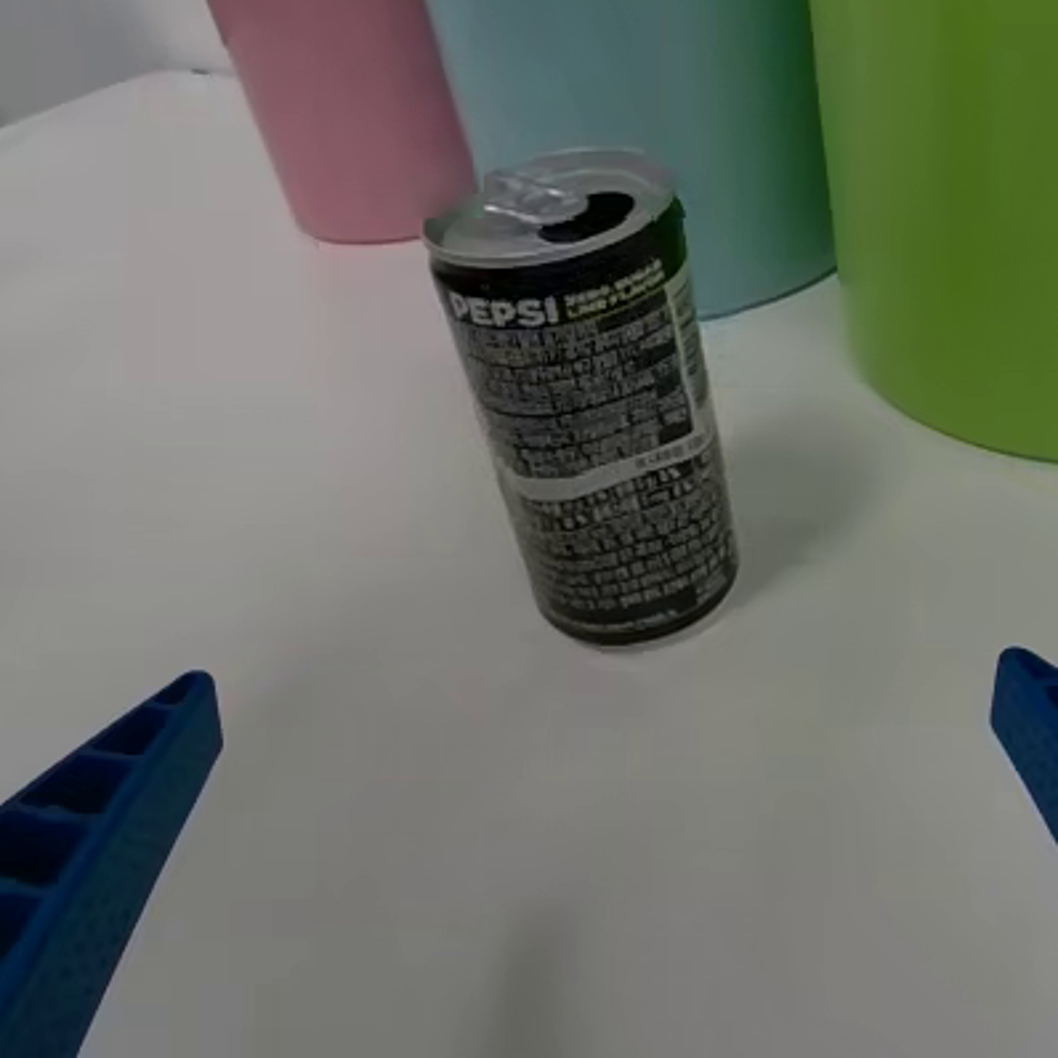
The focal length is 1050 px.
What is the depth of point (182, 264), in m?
0.527
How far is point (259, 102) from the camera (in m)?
0.478
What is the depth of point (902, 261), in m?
0.273
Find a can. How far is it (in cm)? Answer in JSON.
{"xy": [572, 320], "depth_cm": 19.4}
